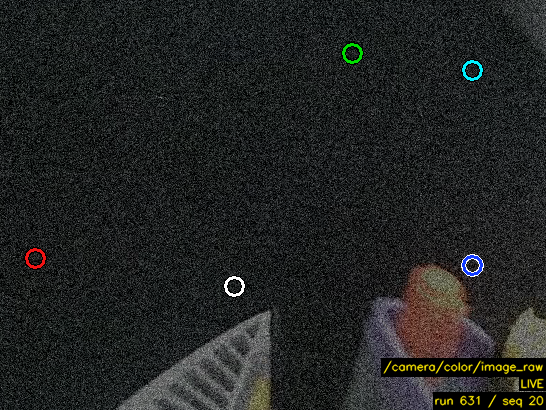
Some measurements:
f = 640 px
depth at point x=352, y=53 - 42.4 cm
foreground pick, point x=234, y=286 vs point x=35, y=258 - Point x=35, y=258
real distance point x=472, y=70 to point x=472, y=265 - 15.0 cm
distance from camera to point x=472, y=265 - 45.1 cm
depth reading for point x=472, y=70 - 48.0 cm
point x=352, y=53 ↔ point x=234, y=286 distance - 17.8 cm
